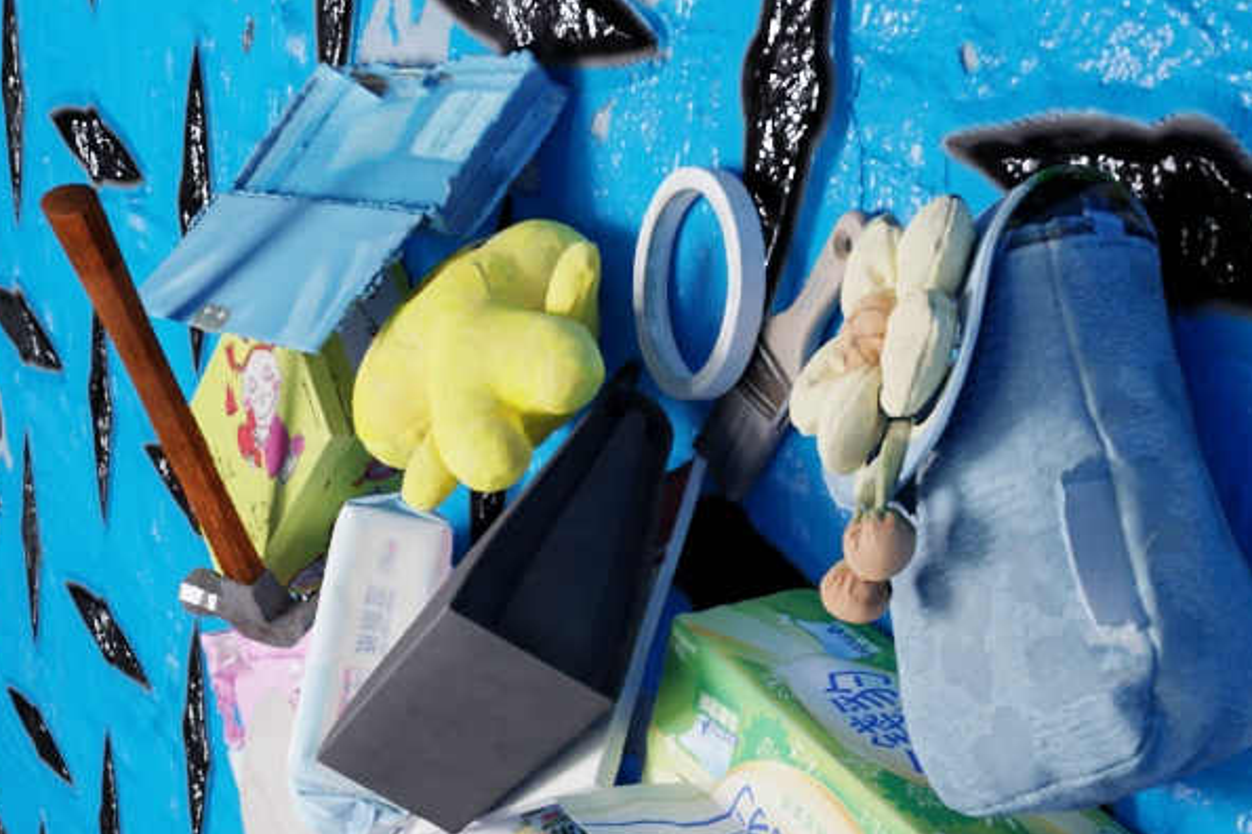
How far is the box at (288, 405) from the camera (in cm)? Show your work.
Edges: (395, 264), (292, 588)
Actual size parallel to the image plane: about 19.2 cm
Size in the image = sqrt((395 - 292)^2 + (588 - 264)^2) = 340 px
Focal length: about 1930 px
Distance from the camera = focal length * actual size / size in the image = 1930 * 19.2 / 340 = 109.0 cm
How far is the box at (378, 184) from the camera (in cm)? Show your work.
Edges: (145, 306), (560, 87)
Actual size parallel to the image plane: about 22.7 cm
Size in the image = sqrt((560 - 145)^2 + (306 - 87)^2) = 469 px
Distance from the camera = focal length * actual size / size in the image = 1930 * 22.7 / 469 = 93.4 cm
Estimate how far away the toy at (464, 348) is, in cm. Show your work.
Edges: (594, 242), (393, 467)
Actual size parallel to the image plane: about 13.1 cm
Size in the image = sqrt((594 - 393)^2 + (467 - 242)^2) = 302 px
Distance from the camera = focal length * actual size / size in the image = 1930 * 13.1 / 302 = 83.7 cm
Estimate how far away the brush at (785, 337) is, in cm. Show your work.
Edges: (868, 213), (710, 491)
Actual size parallel to the image plane: about 12.5 cm
Size in the image = sqrt((868 - 710)^2 + (491 - 213)^2) = 320 px
Distance from the camera = focal length * actual size / size in the image = 1930 * 12.5 / 320 = 75.4 cm
